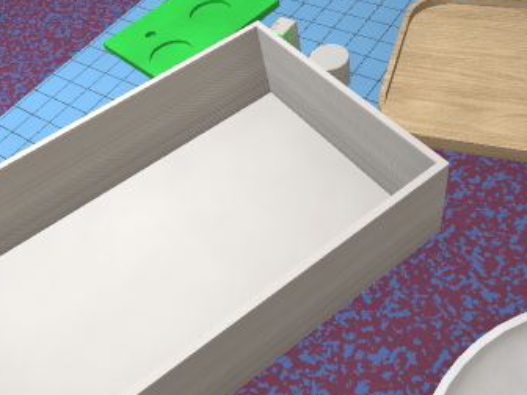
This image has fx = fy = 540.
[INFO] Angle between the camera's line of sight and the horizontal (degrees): 53
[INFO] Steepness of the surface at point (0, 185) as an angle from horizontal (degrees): 90
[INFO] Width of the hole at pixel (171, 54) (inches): 1.7
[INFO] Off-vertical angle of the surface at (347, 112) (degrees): 0
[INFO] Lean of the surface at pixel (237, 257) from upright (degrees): 90
